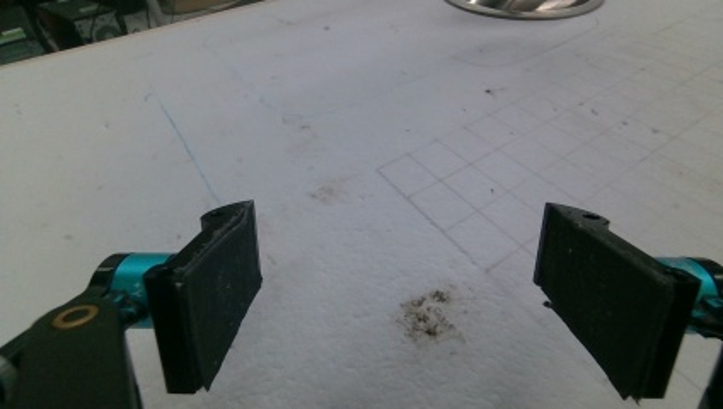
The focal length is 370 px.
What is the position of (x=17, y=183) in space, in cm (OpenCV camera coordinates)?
(-17.6, -1.1, 18.8)

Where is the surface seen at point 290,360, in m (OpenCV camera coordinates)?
(-0.024, 0.052, 0.122)

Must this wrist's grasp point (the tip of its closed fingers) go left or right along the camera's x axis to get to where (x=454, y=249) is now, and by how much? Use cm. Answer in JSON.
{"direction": "right", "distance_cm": 2.8}

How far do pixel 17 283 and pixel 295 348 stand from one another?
0.12 m

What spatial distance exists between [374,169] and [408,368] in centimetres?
9.7

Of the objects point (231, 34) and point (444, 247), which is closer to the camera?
point (444, 247)

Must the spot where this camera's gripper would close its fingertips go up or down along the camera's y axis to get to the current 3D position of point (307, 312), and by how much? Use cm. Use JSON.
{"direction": "down", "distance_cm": 3.2}

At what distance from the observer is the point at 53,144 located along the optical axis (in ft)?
0.69

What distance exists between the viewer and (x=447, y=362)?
0.394 feet

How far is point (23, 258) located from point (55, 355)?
14.3 centimetres

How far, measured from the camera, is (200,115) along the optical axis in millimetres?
224

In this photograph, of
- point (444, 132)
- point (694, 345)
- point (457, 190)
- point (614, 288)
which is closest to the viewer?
point (614, 288)

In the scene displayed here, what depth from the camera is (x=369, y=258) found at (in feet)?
0.49

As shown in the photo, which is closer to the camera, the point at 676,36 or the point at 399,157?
the point at 399,157

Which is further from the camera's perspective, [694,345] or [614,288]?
[694,345]

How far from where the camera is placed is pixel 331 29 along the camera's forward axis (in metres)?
0.30

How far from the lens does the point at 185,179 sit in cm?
18.5

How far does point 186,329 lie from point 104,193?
0.494 ft

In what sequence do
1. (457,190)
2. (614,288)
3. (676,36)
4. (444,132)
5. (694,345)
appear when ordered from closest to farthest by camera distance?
(614,288) → (694,345) → (457,190) → (444,132) → (676,36)

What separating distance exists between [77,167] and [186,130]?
0.06 m

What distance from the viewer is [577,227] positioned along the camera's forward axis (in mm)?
85

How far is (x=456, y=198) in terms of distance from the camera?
0.17 metres

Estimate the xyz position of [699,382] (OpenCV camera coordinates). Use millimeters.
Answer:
(104, 55, 113)

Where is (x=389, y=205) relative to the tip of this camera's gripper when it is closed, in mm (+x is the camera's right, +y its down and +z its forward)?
(3, -7, 54)

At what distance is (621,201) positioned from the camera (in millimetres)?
164

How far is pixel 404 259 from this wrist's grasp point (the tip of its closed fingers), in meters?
0.04

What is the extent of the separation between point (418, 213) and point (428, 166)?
0.03 m
